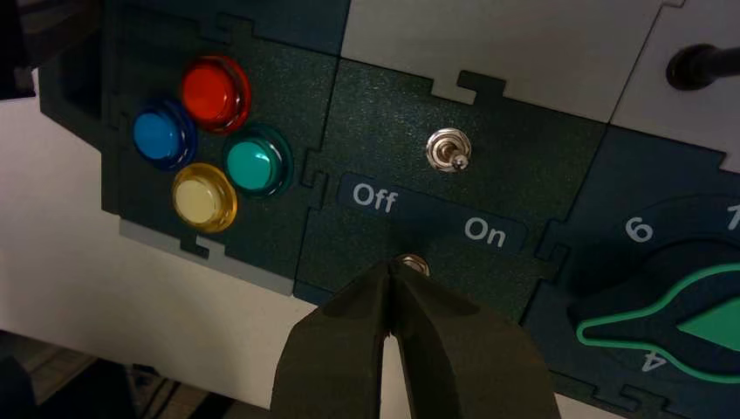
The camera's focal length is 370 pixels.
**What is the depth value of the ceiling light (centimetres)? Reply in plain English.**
I'd need a view that shows the ceiling light, and this one doesn't.

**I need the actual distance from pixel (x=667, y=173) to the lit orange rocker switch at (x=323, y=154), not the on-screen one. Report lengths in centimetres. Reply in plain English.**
This image doesn't seem to have a lit orange rocker switch in it.

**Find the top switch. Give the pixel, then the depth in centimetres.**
(x=447, y=151), 14.2cm

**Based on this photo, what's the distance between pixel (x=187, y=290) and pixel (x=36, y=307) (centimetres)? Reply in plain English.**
Going straight from pixel (x=187, y=290) to pixel (x=36, y=307) covers 19.1cm.

